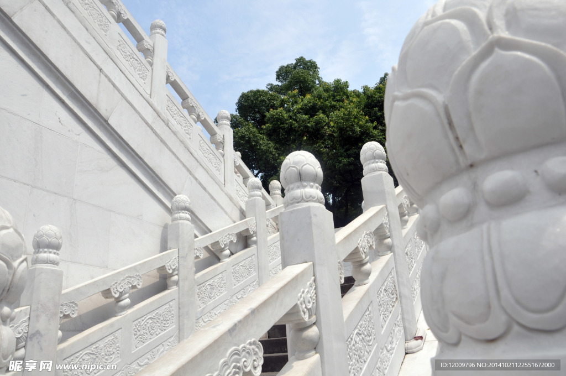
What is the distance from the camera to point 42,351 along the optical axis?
337 cm

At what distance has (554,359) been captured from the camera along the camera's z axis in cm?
90

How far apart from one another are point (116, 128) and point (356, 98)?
1575cm

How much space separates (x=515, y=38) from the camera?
1.01 m

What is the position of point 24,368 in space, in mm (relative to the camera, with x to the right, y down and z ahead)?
(-2064, 1442, 3242)

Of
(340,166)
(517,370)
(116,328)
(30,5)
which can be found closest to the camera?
(517,370)

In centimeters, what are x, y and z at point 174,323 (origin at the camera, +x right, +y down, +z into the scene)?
(-128, 160, 479)

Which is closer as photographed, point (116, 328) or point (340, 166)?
point (116, 328)

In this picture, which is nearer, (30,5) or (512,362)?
(512,362)

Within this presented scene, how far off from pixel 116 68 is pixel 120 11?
1.35 m

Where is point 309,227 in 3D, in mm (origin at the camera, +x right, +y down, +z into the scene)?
(178, 262, 2693)

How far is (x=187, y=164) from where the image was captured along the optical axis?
6.55 m

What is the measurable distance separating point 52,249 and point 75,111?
90.9 inches

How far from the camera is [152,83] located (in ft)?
22.0

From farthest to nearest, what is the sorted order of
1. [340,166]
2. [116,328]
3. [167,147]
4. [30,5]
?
[340,166]
[167,147]
[30,5]
[116,328]

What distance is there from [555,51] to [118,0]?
7158 mm

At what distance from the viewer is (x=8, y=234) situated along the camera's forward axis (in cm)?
211

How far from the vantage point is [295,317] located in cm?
246

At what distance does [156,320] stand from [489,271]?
4245 millimetres

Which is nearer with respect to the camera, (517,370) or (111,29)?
(517,370)

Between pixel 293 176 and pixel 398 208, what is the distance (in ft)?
7.82

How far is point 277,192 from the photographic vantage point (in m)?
10.0

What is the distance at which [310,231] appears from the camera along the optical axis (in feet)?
8.82
